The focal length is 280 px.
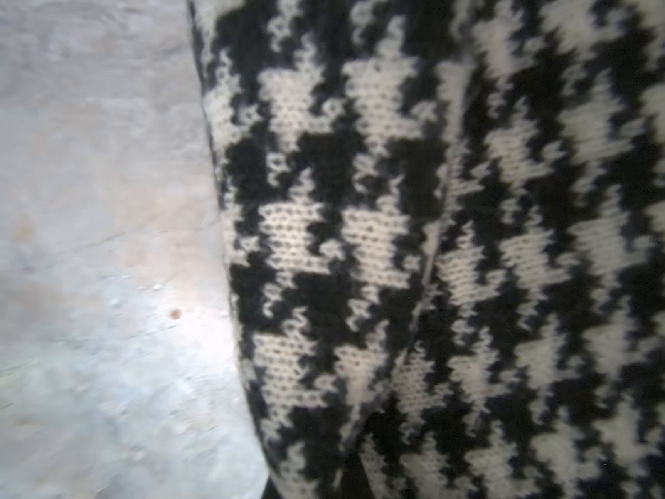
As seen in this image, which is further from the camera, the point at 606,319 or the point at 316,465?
the point at 606,319

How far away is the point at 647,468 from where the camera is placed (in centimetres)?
9.4

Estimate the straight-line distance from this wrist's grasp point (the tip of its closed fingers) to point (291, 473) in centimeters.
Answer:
3.1

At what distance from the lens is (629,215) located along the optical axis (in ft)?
0.316

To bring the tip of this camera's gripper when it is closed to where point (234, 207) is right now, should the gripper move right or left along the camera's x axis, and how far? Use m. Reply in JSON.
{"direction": "left", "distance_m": 0.020}

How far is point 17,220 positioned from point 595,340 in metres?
0.216

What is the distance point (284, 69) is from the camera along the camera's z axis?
0.212 feet

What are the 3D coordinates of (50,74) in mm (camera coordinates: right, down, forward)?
(-106, -61, 102)

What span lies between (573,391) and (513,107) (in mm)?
91

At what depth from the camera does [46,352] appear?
4.15 inches

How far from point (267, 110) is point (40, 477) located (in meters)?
0.168

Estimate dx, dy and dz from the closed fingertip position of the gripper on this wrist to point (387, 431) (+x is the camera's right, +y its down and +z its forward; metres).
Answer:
(0.024, 0.006, 0.006)

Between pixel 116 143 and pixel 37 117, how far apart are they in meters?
0.033

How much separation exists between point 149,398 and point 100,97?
0.109 metres

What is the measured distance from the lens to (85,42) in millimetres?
101

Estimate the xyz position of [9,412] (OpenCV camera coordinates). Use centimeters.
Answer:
(-13.6, 6.4, 10.7)

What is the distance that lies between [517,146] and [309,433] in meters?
0.103

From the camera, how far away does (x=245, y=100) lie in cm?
6.6

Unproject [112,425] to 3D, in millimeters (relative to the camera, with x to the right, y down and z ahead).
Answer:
(-90, 67, 106)

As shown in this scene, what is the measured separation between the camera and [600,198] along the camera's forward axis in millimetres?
97

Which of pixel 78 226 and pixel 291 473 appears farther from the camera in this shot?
pixel 78 226

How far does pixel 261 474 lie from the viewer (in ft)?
0.348

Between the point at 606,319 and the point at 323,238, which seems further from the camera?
the point at 606,319

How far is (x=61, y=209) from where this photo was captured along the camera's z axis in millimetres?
103

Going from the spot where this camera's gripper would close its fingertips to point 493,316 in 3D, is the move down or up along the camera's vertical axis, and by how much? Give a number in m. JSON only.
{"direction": "up", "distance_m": 0.033}
